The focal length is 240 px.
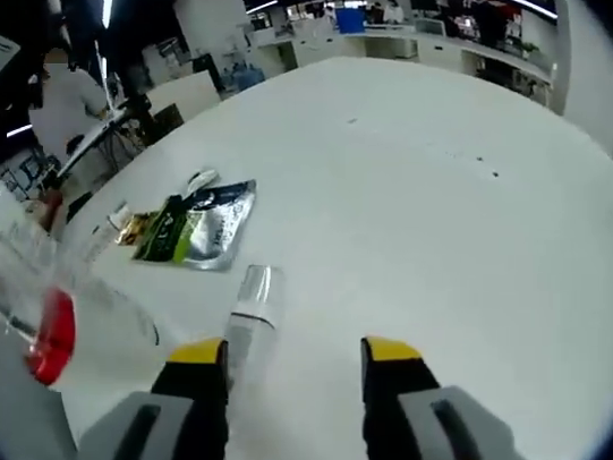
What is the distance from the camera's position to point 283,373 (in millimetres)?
140

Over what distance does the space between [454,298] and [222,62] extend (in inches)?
182.20

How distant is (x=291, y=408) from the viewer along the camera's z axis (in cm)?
12.3

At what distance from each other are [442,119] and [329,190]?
10.10 inches

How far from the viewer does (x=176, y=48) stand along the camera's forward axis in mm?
3096

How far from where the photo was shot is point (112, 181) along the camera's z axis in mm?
455

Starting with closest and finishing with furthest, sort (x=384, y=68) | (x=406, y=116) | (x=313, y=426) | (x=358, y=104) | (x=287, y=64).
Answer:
(x=313, y=426), (x=406, y=116), (x=358, y=104), (x=384, y=68), (x=287, y=64)

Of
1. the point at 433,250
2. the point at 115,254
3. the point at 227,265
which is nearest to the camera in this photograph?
the point at 433,250

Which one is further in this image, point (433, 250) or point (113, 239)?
point (113, 239)

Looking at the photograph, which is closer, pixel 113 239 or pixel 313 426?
pixel 313 426

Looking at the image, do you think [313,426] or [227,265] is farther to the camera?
[227,265]

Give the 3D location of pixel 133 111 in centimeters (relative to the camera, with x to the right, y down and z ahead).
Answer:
(-49.8, -35.2, 49.1)

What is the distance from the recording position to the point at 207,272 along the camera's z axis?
209mm

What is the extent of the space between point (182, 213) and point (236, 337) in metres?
0.201

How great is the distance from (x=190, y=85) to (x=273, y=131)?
1843 mm

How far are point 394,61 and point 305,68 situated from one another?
324mm

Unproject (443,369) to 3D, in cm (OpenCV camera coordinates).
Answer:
(9.2, 9.1, 11.8)

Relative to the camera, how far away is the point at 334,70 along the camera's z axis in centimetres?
61.5

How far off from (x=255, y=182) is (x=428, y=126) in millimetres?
272

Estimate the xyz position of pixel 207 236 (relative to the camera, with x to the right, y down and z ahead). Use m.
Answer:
(-0.105, 0.006, 0.238)

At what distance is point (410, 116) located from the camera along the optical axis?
1.098 feet

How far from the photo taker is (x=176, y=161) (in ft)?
1.303

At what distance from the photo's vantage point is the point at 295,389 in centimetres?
13.2
